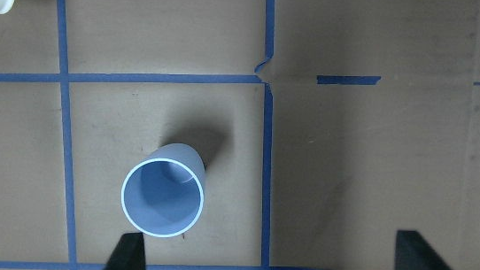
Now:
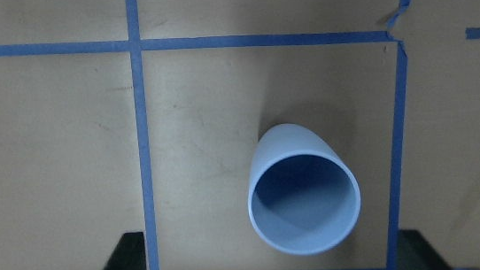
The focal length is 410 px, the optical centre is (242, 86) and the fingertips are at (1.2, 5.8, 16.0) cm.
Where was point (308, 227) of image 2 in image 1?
[174, 219]
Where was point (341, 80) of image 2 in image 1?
[222, 110]
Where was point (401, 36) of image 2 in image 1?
[267, 79]
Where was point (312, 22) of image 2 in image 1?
[200, 66]
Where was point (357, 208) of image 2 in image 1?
[201, 204]
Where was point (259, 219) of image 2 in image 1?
[133, 209]
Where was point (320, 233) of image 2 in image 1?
[179, 223]
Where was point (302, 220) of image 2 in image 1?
[170, 214]
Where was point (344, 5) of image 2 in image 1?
[224, 54]
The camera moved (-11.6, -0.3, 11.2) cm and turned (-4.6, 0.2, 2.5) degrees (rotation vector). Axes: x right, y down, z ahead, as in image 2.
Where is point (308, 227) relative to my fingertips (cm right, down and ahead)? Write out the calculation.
Same point in image 1: (174, 219)
Lens distortion: small
With the camera's turn undone = (174, 219) rotated by (4.6, -0.2, -2.5) degrees = (179, 186)
Parallax in x = 179 - 308 = -129 px
Pixels from centre = 179 - 242 = -63 px
Depth = (focal length · move right - pixels from centre · move ahead) / parallax = (410 · (-11.6) - (-63) · 11.2) / (-129) = (-4756 - (-705.6)) / (-129) = -4050.4 / (-129) = 31.4 cm
Right of the camera = (x - centre x) · depth / focal length = (308 - 242) · 31.4 / 410 = 5.1 cm
Down from the camera = (y - centre y) · depth / focal length = (227 - 86) · 31.4 / 410 = 10.8 cm
Offset = (right, down, depth) - fingertips = (5.1, 10.8, 31.4) - (1.2, 5.8, 16.0) = (3.9, 5.0, 15.4) cm
Would the fingertips close on that exact spot? no
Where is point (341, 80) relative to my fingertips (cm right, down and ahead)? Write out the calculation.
Same point in image 1: (222, 110)
Lens distortion: small
With the camera's turn undone = (222, 110) rotated by (4.6, -0.2, -2.5) degrees = (221, 78)
Parallax in x = 221 - 341 = -120 px
Pixels from centre = 221 - 242 = -21 px
Depth = (focal length · move right - pixels from centre · move ahead) / parallax = (410 · (-11.6) - (-21) · 11.2) / (-120) = (-4756 - (-235.2)) / (-120) = -4520.8 / (-120) = 37.7 cm
Right of the camera = (x - centre x) · depth / focal length = (341 - 242) · 37.7 / 410 = 9.1 cm
Down from the camera = (y - centre y) · depth / focal length = (80 - 86) · 37.7 / 410 = -0.6 cm
Offset = (right, down, depth) - fingertips = (9.1, -0.6, 37.7) - (1.2, 5.8, 16.0) = (7.9, -6.4, 21.7) cm
Would the fingertips close on that exact spot? no
